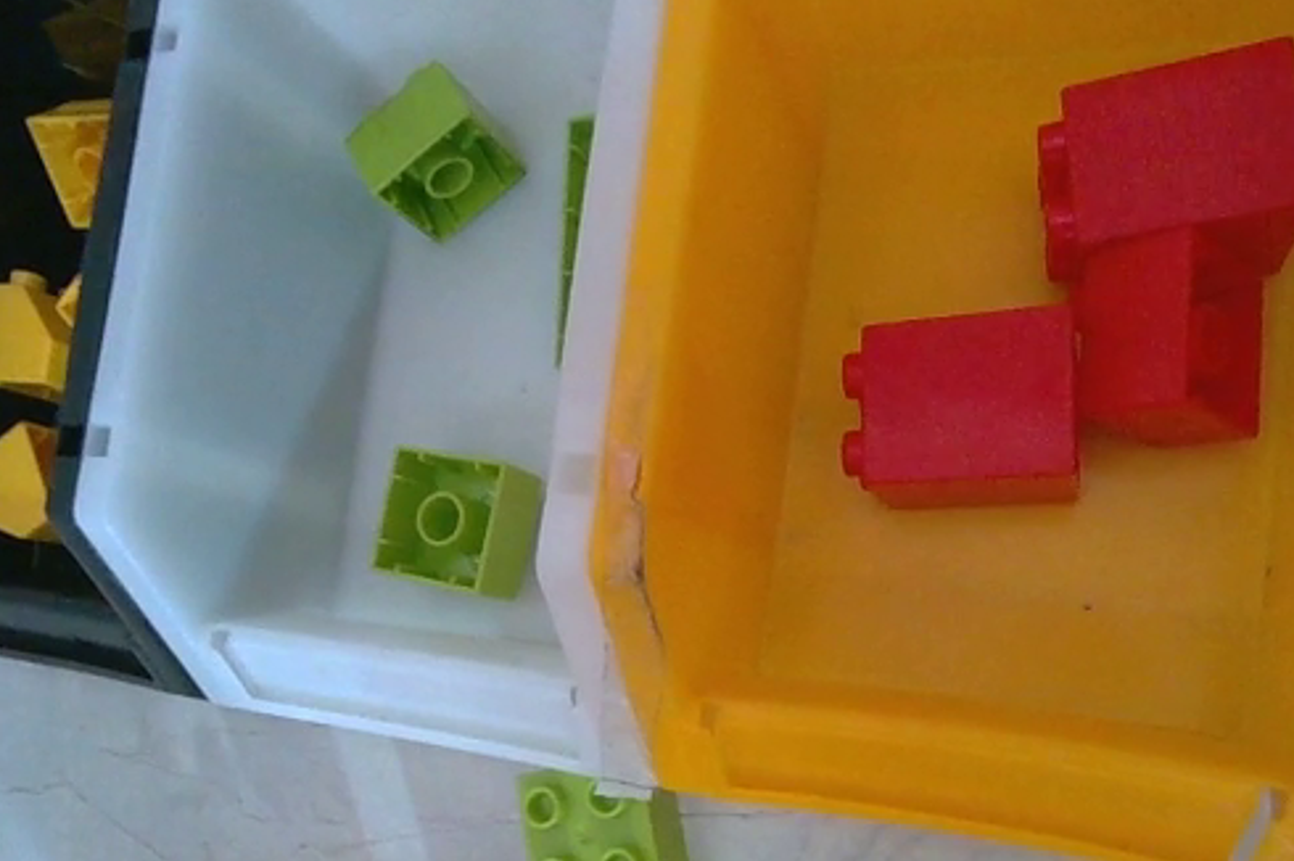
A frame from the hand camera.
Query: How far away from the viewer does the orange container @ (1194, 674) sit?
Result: 0.204 m or so.
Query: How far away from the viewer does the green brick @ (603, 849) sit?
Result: 0.230 m or so.
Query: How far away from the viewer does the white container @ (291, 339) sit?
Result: 0.259 m or so.
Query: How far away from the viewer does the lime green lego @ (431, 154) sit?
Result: 0.257 m or so.
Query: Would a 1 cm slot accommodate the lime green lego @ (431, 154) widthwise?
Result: No
